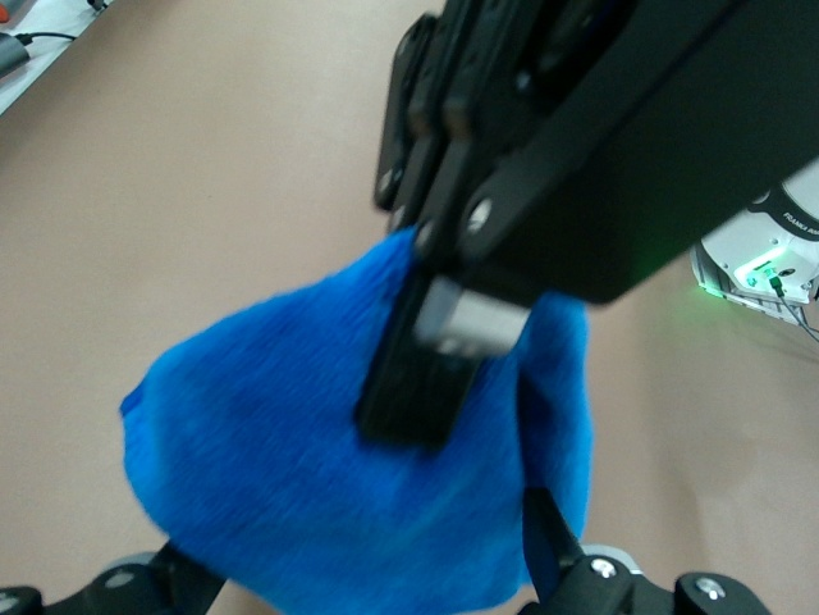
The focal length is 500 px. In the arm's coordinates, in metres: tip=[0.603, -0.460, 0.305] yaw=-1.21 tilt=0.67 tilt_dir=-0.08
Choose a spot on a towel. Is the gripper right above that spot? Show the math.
Towel: pixel (282, 487)
Spot straight below the gripper: (382, 500)
Offset right in the picture: about -0.037 m
Offset up in the picture: about -0.006 m (measured parallel to the ground, though from here the point appears above the landing spot)
Picture right, in the arm's axes = (cos(yaw), sin(yaw)) = (cos(-1.21), sin(-1.21)) = (0.353, -0.936)
Picture up, in the arm's axes = (-sin(yaw), cos(yaw)) = (0.936, 0.353)
Move = offset right * picture right + offset up * picture up = -0.037 * (0.353, -0.936) + (-0.006) * (0.936, 0.353) = (-0.019, 0.033) m
Goal = tip + move = (0.603, -0.460) + (-0.019, 0.033) = (0.584, -0.427) m
Length of the move = sqrt((-0.019)^2 + 0.033^2) = 0.038 m
Lined up (within 0.02 m)? 0.038 >= 0.02, so no
